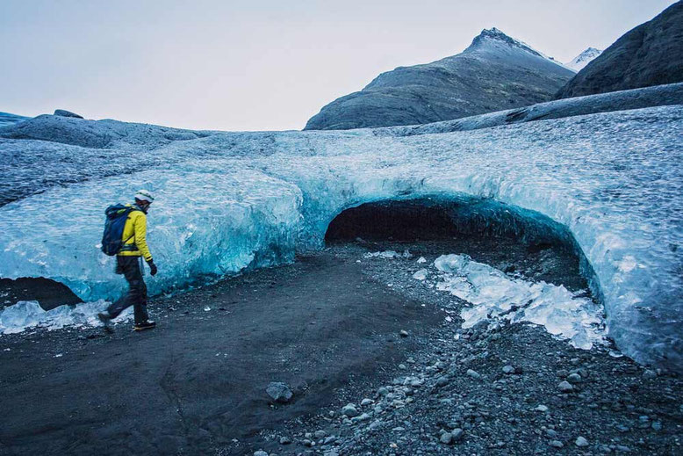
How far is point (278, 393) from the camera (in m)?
3.488
